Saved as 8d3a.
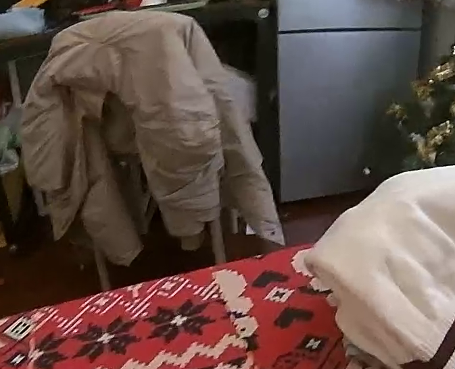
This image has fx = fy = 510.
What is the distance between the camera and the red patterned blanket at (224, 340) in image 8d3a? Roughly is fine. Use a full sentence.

The camera is separated from the red patterned blanket at (224, 340) in image 8d3a by 0.5 metres.

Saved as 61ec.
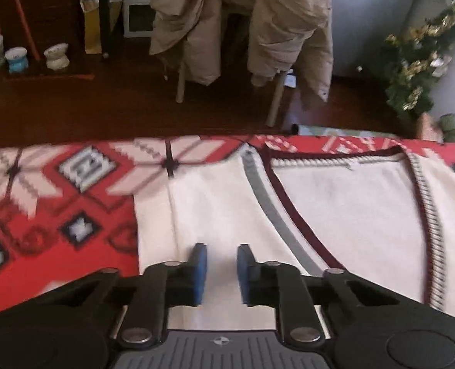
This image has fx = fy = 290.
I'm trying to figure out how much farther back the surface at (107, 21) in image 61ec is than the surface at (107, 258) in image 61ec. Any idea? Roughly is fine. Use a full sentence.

The surface at (107, 21) in image 61ec is more remote from the camera than the surface at (107, 258) in image 61ec by 0.9 metres.

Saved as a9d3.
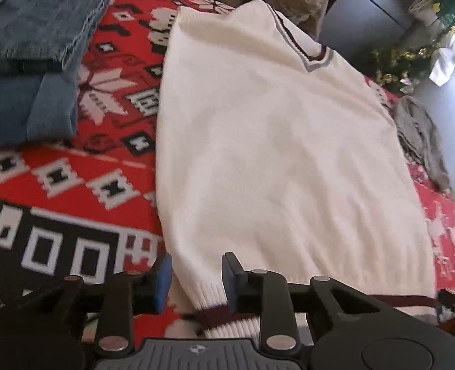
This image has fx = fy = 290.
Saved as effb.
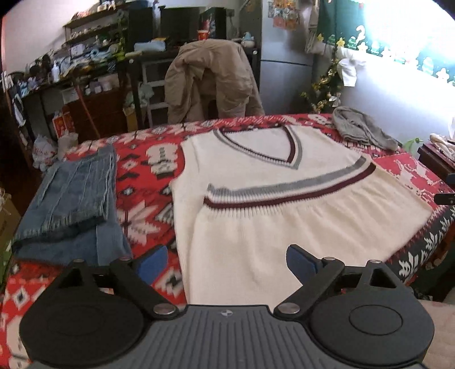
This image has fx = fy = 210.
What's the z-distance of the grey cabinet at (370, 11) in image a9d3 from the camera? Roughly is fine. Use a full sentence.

The camera sees the grey cabinet at (370, 11) in image a9d3 at a depth of 1.3 metres.

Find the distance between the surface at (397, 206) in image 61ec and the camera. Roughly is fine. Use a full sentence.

Along the camera's viewing axis, the surface at (397, 206) in image 61ec is 0.2 metres out.

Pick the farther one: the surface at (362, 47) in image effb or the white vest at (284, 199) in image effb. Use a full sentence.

As for the surface at (362, 47) in image effb and the white vest at (284, 199) in image effb, the farther away is the surface at (362, 47) in image effb.

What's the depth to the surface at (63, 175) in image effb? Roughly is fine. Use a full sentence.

The camera depth at the surface at (63, 175) in image effb is 0.3 metres.

